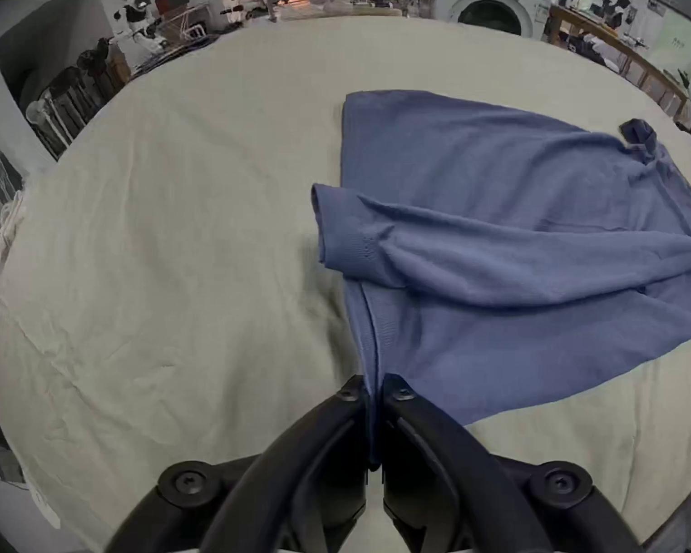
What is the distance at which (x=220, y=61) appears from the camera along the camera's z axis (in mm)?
365

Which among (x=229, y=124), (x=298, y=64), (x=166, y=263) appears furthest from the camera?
(x=298, y=64)

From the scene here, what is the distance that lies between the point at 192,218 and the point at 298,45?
1.395 ft

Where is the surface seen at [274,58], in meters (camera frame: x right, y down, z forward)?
(-0.133, -0.369, 0.330)

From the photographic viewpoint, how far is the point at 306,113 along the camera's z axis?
9.23 inches

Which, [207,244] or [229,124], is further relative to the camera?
[229,124]

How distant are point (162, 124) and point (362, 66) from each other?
11.71 inches

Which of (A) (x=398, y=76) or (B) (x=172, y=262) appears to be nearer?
(B) (x=172, y=262)

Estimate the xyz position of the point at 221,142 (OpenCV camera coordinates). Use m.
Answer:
(-0.131, -0.135, 0.225)

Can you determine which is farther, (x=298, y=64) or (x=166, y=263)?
(x=298, y=64)

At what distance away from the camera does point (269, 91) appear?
0.267 m

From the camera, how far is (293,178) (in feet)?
0.668

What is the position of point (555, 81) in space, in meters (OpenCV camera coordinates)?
(0.398, -0.377, 0.286)

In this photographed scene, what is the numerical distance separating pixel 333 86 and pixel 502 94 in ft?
0.752

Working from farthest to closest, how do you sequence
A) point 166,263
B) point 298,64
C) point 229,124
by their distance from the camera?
point 298,64
point 229,124
point 166,263

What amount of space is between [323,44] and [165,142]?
1.101 ft

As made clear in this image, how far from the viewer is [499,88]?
256 mm

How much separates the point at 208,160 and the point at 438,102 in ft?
0.771

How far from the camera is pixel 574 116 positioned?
0.765 ft

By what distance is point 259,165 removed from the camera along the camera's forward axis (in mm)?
206

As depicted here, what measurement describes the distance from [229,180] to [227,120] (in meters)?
0.110

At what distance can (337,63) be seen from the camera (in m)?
0.296

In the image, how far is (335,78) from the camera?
271 mm
